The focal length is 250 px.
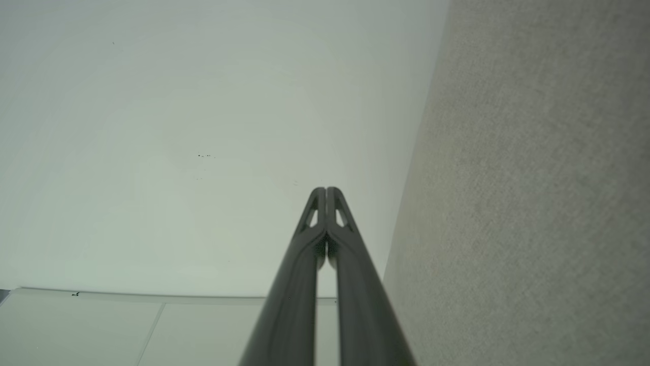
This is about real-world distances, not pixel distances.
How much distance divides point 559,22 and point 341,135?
50.0 centimetres

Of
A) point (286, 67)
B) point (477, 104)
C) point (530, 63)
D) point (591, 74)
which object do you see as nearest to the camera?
point (591, 74)

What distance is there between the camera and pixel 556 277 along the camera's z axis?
0.139m

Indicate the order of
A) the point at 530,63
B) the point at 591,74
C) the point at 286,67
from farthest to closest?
the point at 286,67 > the point at 530,63 > the point at 591,74

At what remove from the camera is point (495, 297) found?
0.191m

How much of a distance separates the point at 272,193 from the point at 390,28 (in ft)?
1.600

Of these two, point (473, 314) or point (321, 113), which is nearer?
point (473, 314)

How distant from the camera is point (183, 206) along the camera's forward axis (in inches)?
28.42

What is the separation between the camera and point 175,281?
90.5 centimetres

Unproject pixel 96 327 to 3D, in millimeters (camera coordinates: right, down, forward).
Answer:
(-737, 482, 758)

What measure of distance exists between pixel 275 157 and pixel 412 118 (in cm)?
36.1

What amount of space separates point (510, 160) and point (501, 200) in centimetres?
3.0

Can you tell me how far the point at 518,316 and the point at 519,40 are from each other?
194 mm

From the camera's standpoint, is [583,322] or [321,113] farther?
[321,113]

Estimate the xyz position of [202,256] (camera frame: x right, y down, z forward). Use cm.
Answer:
(-40.9, 26.1, 82.6)

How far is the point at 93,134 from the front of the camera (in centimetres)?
60.8

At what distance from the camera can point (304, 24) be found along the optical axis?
495 millimetres

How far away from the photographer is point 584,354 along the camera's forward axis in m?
0.121

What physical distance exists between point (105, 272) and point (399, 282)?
3.495ft

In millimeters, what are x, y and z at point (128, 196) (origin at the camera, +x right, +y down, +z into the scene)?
(-573, 52, 712)

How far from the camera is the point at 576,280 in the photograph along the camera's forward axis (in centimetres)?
12.7

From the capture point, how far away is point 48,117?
1.913ft

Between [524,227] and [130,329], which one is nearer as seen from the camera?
[524,227]
